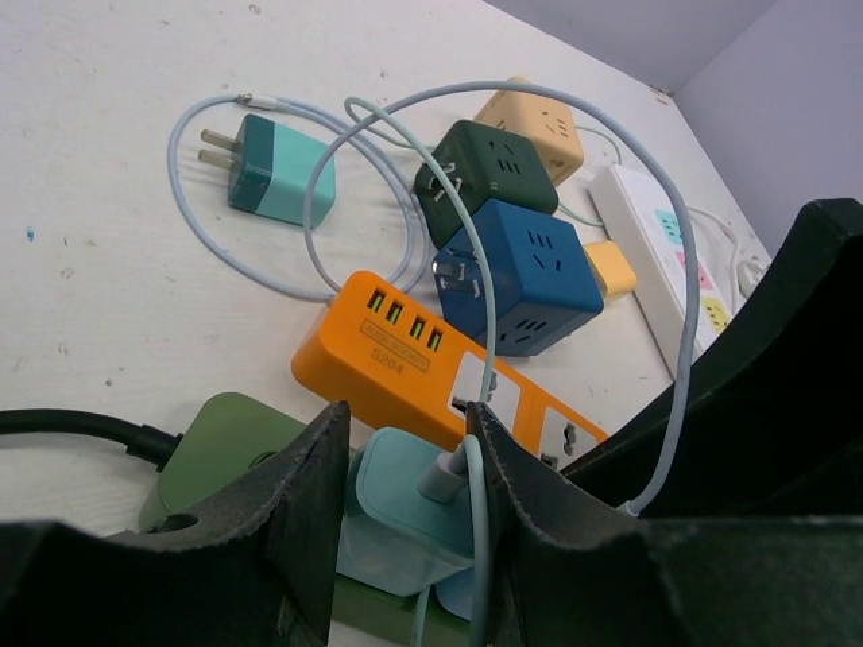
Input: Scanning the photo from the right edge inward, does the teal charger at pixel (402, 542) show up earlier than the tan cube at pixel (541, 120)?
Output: No
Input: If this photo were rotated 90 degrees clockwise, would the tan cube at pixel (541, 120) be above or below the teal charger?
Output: Below
